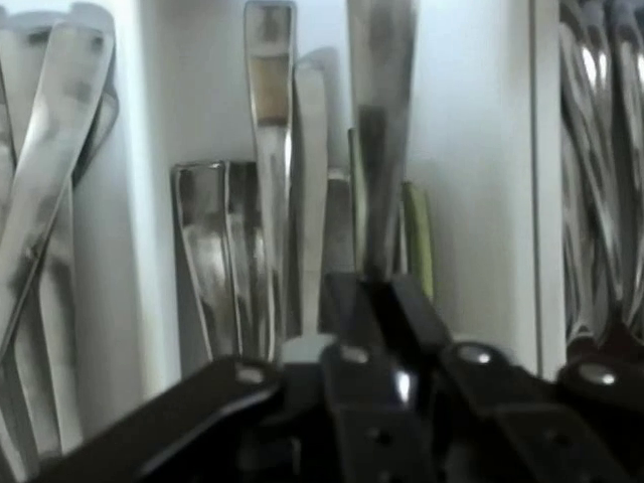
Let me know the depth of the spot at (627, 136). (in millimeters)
280 millimetres, roughly.
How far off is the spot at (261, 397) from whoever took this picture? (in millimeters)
I'd say 114 millimetres.
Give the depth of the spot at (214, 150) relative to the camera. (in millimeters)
262 millimetres, roughly.
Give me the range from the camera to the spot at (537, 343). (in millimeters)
That's 248 millimetres.
